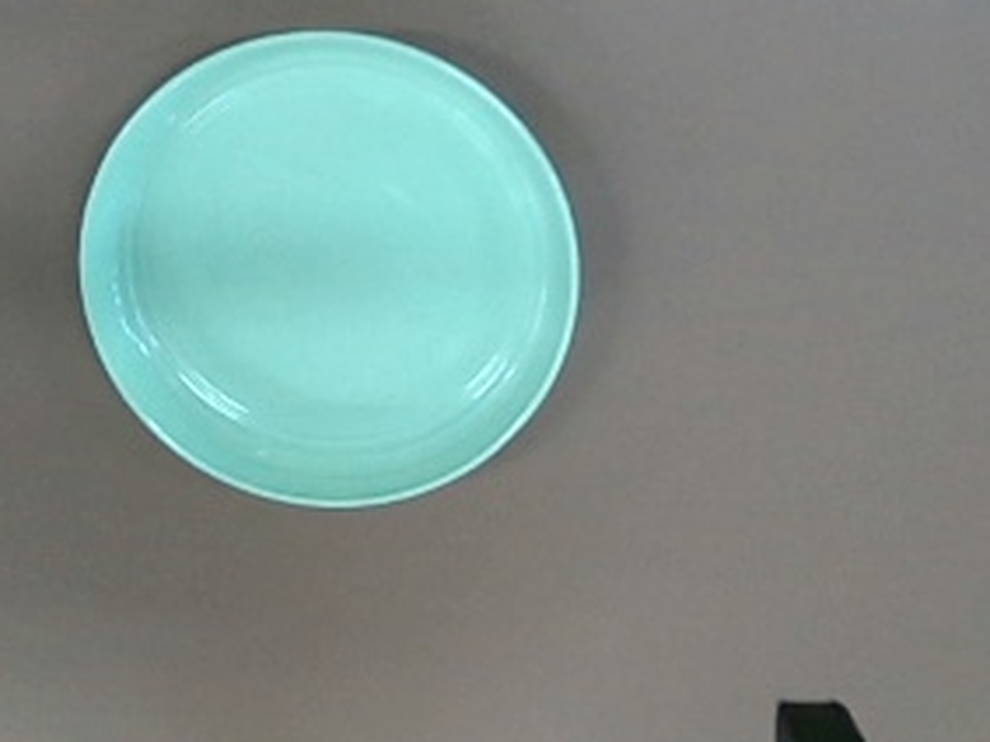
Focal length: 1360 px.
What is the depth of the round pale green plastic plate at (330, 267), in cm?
54.3
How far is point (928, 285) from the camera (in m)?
0.56
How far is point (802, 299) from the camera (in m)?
0.56
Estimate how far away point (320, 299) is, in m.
0.56
